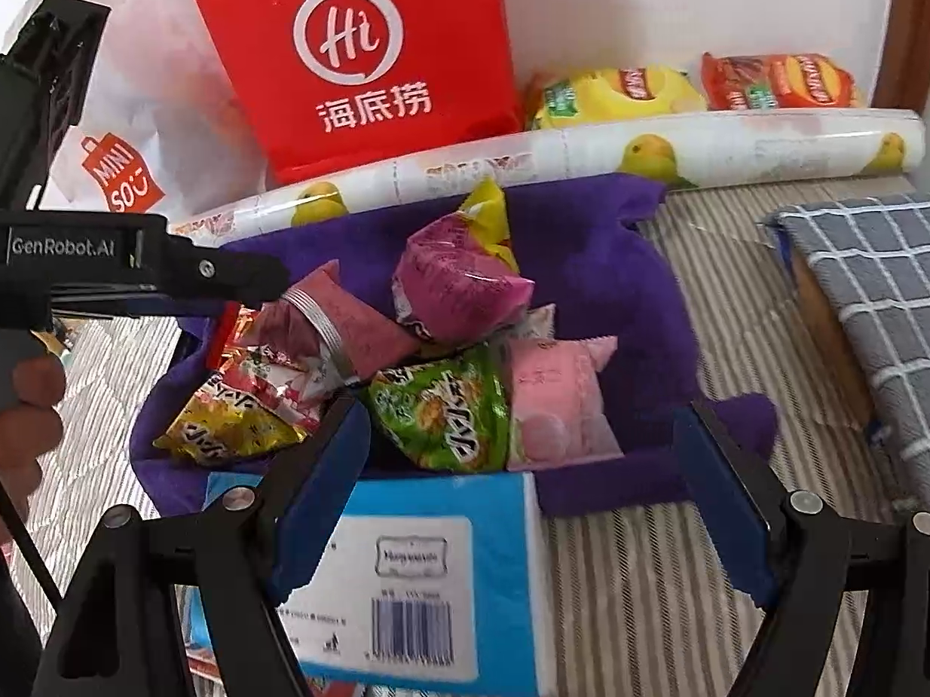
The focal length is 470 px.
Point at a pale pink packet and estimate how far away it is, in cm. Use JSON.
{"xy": [559, 403], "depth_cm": 20.8}
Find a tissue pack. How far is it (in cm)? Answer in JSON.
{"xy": [431, 569], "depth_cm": 13.9}
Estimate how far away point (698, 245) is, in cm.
31.5
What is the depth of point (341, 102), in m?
0.328
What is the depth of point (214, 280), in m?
0.129
